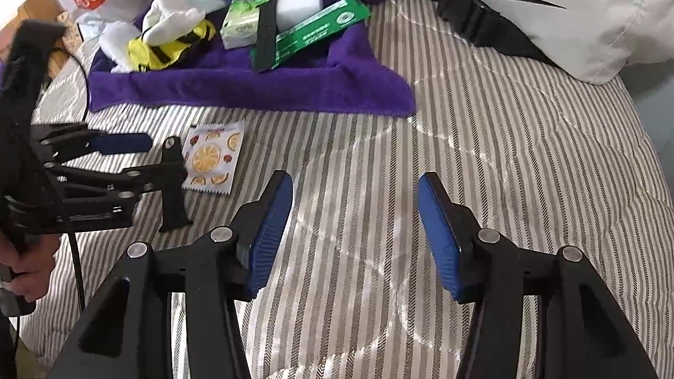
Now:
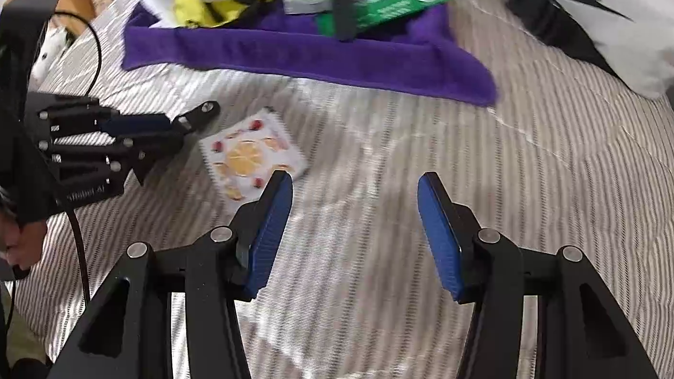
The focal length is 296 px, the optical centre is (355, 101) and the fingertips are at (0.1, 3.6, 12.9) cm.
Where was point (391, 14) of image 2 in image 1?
[312, 40]
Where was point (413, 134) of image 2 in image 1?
[331, 151]
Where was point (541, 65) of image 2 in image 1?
[468, 68]
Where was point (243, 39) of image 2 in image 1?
[184, 78]
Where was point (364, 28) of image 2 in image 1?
[287, 56]
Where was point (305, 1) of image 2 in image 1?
[239, 36]
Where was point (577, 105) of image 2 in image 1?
[507, 103]
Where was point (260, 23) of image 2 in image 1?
[202, 60]
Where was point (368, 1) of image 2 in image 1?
[295, 28]
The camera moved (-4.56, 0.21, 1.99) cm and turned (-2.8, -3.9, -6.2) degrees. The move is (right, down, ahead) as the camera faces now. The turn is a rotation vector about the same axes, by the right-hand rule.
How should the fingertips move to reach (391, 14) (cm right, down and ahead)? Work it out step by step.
In image 1: (312, 40)
Lens distortion: small
With the camera's turn undone = (312, 40) rotated by (2.8, 3.9, 6.2) degrees = (340, 22)
Disparity in x = 340 − 391 = -51 px
Pixels from centre = 340 − 355 = -15 px
Depth = (focal length × move right − pixels from centre × move ahead) / disparity = (296 × (-4.56) − (-15) × 1.99) / (-51) = (-1349.76 − (-29.85)) / (-51) = -1319.91 / (-51) = 25.9 cm
Right of the camera ≈ 3.3 cm
Down from the camera ≈ -7.9 cm
From the fingertips = (right, down, depth) − fingertips = (3.3, -7.9, 25.9) − (0.1, 3.6, 12.9) = (3.2, -11.5, 13.0) cm
Would closing now pinch that exact spot? no
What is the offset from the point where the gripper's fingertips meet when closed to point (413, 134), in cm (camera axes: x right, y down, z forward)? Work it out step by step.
In image 1: (331, 151)
Lens distortion: small
With the camera's turn undone = (331, 151) rotated by (2.8, 3.9, 6.2) degrees = (347, 134)
Disparity in x = 347 − 413 = -66 px
Pixels from centre = 347 − 355 = -8 px
Depth = (focal length × move right − pixels from centre × move ahead) / disparity = (296 × (-4.56) − (-8) × 1.99) / (-66) = (-1349.76 − (-15.92)) / (-66) = -1333.84 / (-66) = 20.2 cm
Right of the camera = (x − centre x) × depth / focal length = (413 − 355) × 20.2 / 296 = 4.0 cm
Down from the camera = (y − centre y) × depth / focal length = (134 − 101) × 20.2 / 296 = 2.3 cm
From the fingertips = (right, down, depth) − fingertips = (4.0, 2.3, 20.2) − (0.1, 3.6, 12.9) = (3.9, -1.3, 7.3) cm
Would closing now pinch that exact spot? no
